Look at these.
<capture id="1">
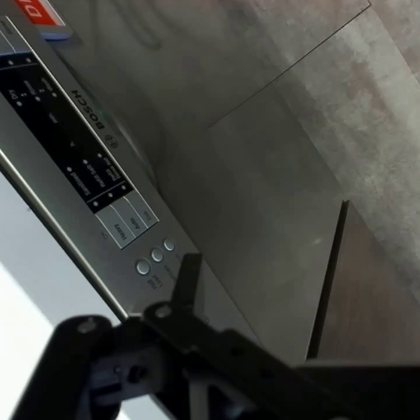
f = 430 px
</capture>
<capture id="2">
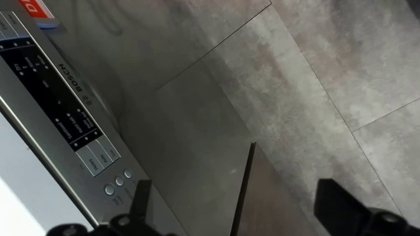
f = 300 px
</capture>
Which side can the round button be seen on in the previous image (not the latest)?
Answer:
left
